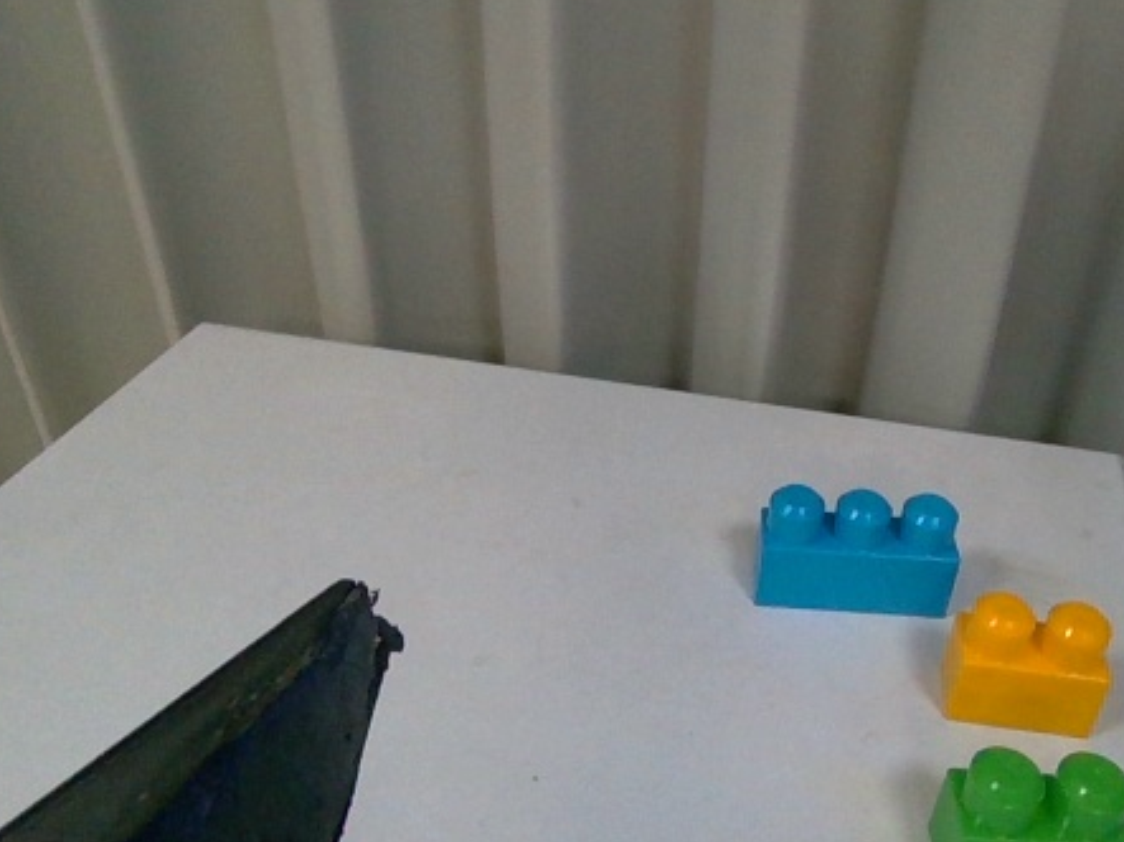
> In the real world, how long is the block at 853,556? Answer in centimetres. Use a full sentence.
Based on the photo, the length of the block at 853,556 is estimated at 10 centimetres.
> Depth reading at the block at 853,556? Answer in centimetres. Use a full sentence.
From the lens, the block at 853,556 is about 49 centimetres away.
